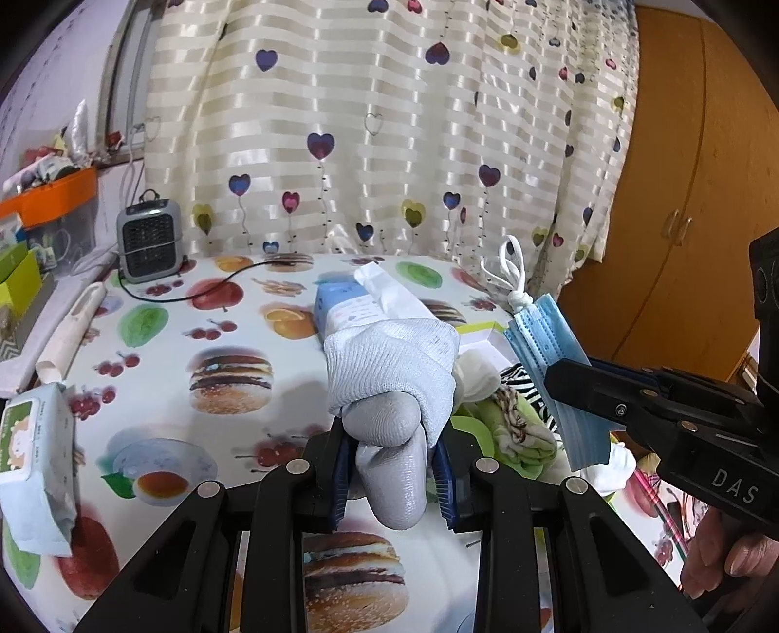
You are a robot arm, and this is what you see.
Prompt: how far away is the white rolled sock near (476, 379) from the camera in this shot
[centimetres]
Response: ~27.1 cm

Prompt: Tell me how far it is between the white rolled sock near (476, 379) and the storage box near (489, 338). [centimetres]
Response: ~17.0 cm

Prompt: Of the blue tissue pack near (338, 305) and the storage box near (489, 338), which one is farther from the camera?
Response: The storage box

